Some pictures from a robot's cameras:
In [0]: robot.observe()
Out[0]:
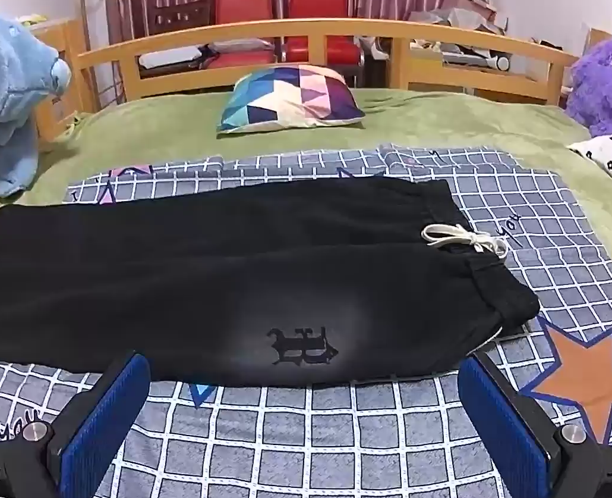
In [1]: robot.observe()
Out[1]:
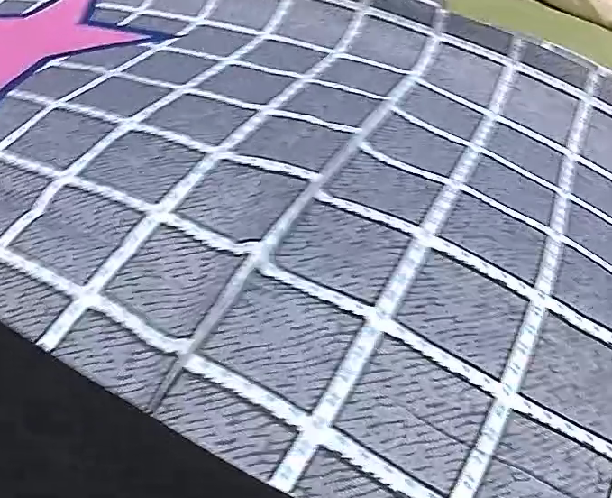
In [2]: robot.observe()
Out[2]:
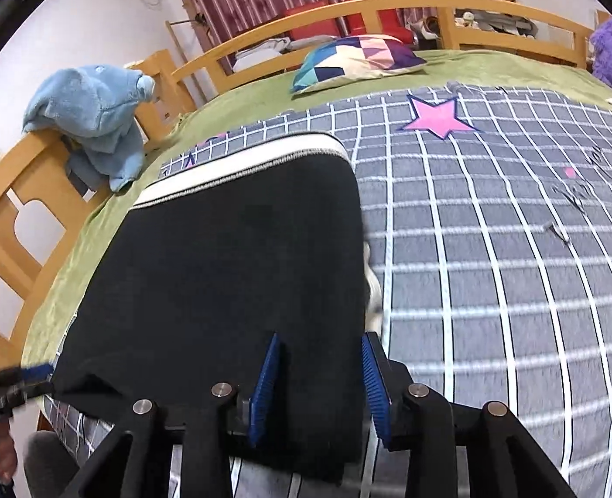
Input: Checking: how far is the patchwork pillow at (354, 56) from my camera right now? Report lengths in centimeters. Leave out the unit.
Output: 55.5
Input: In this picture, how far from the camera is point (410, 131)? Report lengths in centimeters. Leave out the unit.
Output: 32.5
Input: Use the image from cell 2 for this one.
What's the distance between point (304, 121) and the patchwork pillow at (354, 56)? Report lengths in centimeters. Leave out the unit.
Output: 33.4
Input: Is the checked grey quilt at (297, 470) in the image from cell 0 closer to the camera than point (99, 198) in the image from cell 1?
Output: no
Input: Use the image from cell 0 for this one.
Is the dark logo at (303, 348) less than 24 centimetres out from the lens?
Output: no
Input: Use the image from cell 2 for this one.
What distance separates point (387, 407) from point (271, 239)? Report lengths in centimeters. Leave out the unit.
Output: 13.3
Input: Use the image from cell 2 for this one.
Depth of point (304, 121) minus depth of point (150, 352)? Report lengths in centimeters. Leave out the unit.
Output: 26.7
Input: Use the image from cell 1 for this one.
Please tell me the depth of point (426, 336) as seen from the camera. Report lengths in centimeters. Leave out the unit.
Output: 15.2
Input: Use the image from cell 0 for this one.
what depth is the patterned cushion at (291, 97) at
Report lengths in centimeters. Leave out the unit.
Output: 84.3
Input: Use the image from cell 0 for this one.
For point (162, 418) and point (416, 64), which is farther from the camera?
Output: point (416, 64)
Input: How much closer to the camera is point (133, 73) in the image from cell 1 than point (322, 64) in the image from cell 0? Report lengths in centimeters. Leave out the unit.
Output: 80.2
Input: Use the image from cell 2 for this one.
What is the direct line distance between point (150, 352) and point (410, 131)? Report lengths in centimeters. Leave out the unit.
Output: 38.0
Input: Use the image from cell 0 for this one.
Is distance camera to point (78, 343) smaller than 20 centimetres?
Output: no
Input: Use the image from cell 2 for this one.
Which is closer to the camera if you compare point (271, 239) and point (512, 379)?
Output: point (512, 379)
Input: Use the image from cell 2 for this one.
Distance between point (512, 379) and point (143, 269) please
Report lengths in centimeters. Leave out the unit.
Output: 28.7
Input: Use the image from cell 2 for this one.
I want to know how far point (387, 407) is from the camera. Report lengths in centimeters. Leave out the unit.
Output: 6.8
